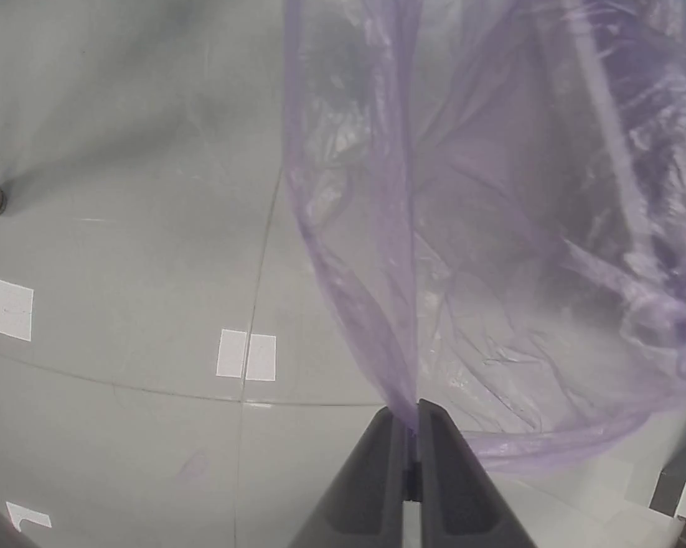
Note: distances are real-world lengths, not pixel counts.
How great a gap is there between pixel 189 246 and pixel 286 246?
77 mm

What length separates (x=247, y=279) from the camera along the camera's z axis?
0.854 ft

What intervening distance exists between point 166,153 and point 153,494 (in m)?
0.283

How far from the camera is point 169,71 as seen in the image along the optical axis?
9.03 inches

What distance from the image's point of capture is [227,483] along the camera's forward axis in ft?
0.841

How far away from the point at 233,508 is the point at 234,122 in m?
0.335

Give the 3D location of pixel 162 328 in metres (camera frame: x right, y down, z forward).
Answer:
(-0.141, 0.043, 0.240)

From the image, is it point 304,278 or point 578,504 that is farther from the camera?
point 578,504

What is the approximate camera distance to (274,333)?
26.8 centimetres

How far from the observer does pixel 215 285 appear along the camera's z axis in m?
0.252

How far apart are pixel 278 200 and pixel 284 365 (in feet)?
0.450

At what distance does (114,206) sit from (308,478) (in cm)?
28.1

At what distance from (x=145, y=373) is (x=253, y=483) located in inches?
5.19

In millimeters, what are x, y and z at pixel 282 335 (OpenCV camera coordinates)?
(-51, 51, 270)

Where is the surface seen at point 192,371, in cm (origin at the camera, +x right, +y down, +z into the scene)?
(-12.1, 7.8, 24.8)

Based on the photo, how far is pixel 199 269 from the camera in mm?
249

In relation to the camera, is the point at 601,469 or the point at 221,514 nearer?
the point at 221,514

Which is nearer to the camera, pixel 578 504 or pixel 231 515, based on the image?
pixel 231 515

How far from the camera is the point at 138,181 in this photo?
230 mm

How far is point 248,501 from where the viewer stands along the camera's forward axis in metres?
0.262

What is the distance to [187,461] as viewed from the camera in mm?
246
